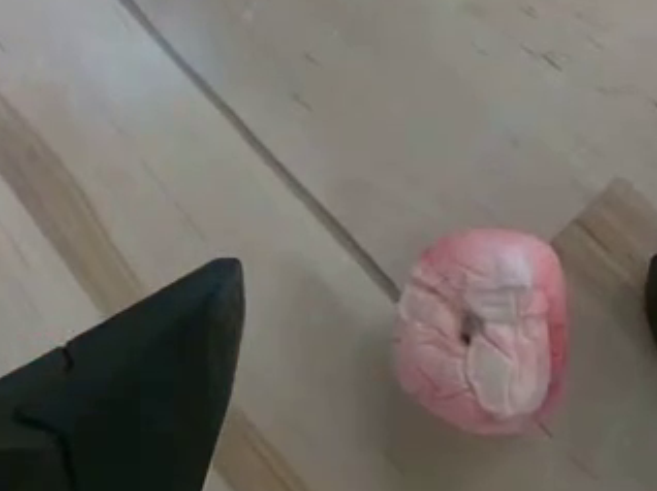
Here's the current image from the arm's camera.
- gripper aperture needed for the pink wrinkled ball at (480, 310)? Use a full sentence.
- The breadth of the pink wrinkled ball at (480, 310) is about 0.026 meters.
